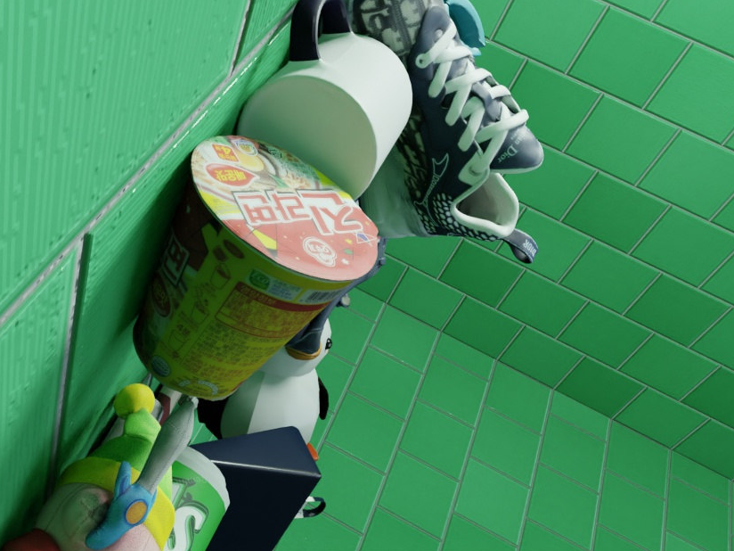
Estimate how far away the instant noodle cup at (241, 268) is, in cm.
41.5
